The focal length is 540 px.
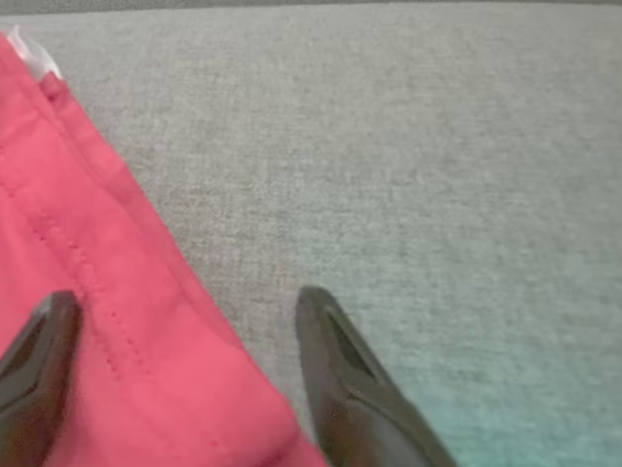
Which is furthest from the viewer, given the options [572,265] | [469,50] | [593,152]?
[469,50]

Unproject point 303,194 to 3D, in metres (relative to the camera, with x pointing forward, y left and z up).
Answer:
(0.112, 0.002, 0.008)

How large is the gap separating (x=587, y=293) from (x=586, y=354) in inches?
0.48

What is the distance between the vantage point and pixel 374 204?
0.112 metres

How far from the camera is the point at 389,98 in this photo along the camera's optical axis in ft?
0.444

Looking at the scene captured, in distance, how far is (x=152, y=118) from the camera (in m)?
0.125

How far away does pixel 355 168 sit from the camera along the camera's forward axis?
0.119m

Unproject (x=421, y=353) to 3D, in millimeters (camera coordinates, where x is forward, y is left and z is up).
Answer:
(91, -17, -19)

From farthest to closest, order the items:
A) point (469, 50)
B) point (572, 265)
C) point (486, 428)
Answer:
point (469, 50) > point (572, 265) > point (486, 428)

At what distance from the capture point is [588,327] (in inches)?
3.86

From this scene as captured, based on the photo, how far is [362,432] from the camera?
77mm

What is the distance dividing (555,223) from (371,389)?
5.2 cm

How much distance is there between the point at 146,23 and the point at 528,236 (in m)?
0.118

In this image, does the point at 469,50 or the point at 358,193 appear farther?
the point at 469,50

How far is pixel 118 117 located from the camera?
12.5 centimetres

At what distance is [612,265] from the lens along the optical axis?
107 mm

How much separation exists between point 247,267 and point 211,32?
84 millimetres

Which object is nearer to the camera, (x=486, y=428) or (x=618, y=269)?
(x=486, y=428)

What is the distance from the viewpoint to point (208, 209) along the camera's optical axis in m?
0.107

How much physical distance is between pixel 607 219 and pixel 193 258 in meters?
0.076

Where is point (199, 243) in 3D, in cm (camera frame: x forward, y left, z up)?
(10.2, 2.1, -0.2)

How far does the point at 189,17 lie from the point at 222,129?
0.058m

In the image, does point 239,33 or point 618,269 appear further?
point 239,33
